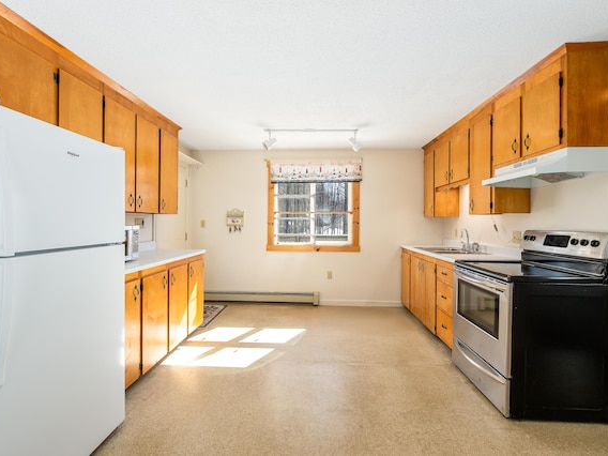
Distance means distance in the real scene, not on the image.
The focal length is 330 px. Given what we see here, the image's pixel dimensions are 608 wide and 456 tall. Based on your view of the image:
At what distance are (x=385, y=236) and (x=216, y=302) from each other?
267 cm

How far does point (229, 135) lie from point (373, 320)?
291cm

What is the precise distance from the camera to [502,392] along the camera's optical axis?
211cm

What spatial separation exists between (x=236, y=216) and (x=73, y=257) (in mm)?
3420

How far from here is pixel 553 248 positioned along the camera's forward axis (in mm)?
2372

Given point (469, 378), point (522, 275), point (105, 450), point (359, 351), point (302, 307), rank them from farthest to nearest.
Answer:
point (302, 307)
point (359, 351)
point (469, 378)
point (522, 275)
point (105, 450)

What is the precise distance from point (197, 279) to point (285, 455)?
2167 millimetres

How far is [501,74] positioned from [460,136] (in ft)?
3.82

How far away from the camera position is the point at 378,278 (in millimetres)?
4793

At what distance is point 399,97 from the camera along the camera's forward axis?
112 inches

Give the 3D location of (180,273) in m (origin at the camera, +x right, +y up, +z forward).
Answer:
(-1.16, -0.43, 3.08)

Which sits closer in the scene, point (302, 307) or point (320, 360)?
point (320, 360)

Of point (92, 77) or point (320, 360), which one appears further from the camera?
point (320, 360)

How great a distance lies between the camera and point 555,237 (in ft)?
7.85

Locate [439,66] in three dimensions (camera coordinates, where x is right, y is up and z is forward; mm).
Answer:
(945, 1125, 2306)

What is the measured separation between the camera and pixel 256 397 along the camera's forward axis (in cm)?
230

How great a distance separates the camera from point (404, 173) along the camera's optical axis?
4.81 m

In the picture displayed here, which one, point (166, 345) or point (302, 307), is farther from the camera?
point (302, 307)

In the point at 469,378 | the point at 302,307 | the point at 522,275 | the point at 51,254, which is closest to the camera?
the point at 51,254

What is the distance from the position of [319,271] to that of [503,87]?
3.14 metres

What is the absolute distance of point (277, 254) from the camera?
4909 millimetres

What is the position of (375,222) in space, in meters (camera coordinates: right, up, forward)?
(1.04, 0.09, 4.83)

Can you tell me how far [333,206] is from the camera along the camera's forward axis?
499 cm
